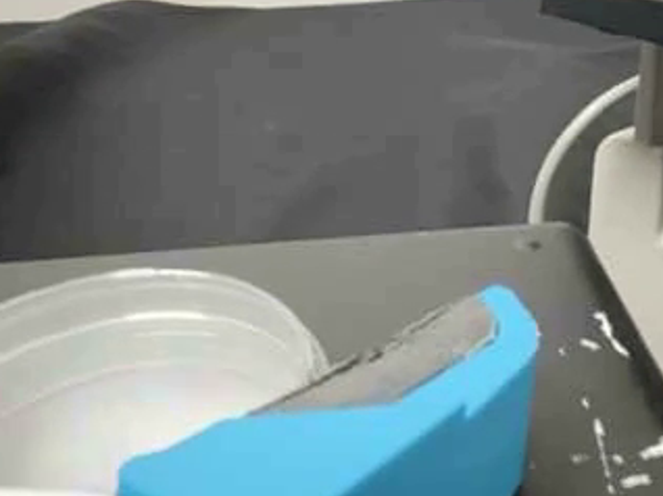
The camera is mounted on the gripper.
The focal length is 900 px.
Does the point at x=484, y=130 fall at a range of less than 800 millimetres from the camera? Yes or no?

Yes

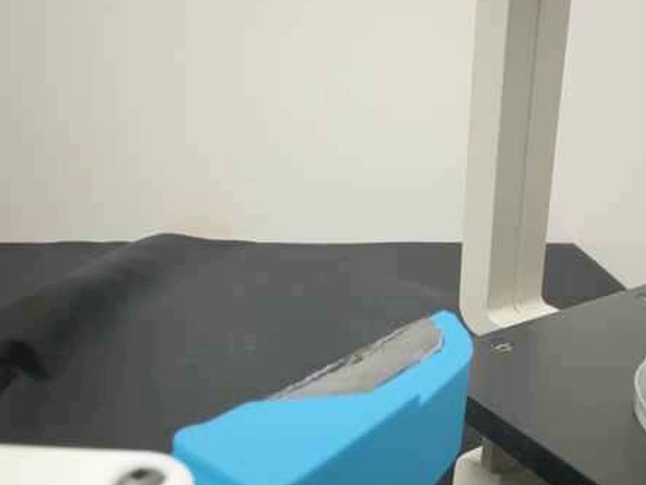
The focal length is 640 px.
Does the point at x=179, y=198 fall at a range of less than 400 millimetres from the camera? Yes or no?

No

